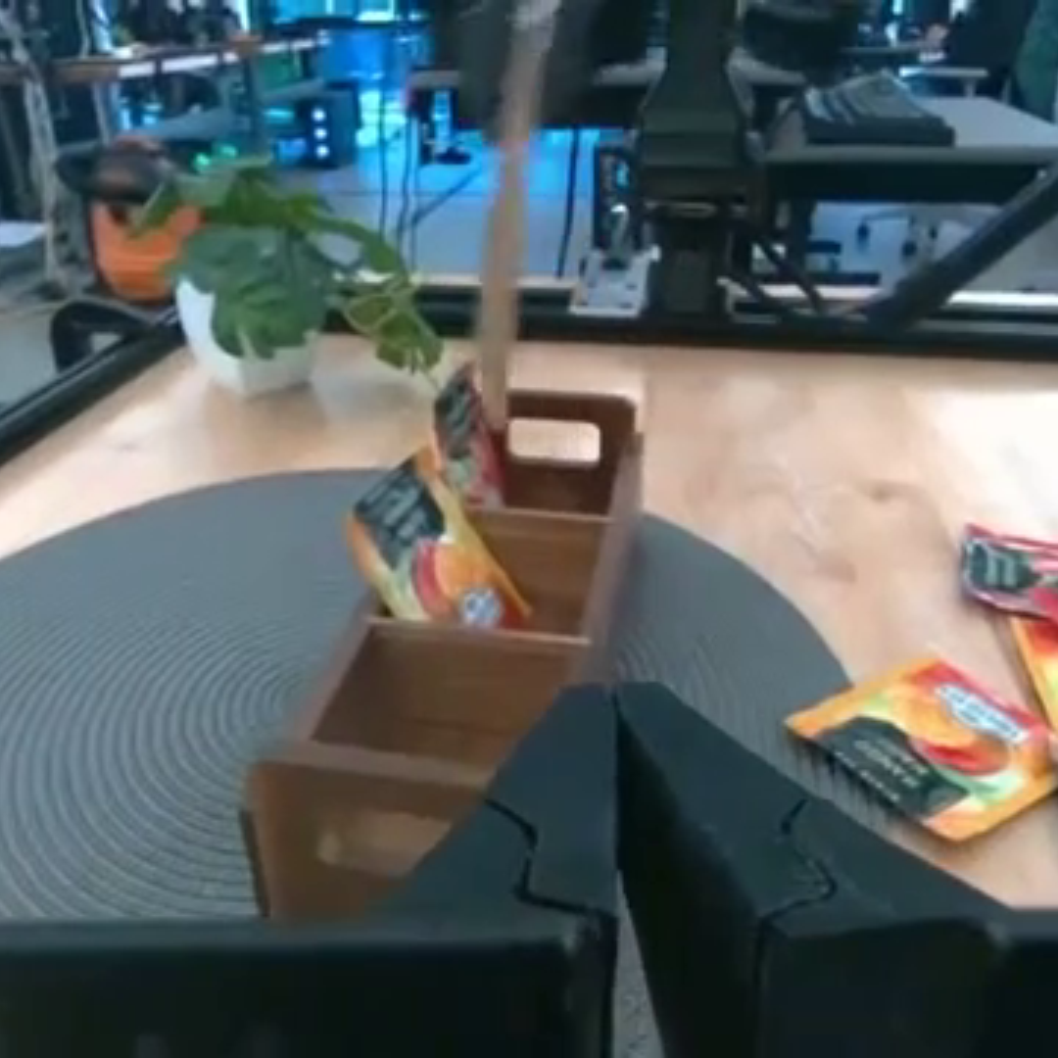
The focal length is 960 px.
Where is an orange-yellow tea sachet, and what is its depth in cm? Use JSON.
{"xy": [947, 747], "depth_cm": 29.8}
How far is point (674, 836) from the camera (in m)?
0.076
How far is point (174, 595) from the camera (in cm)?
39.3
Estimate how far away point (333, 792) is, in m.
0.211
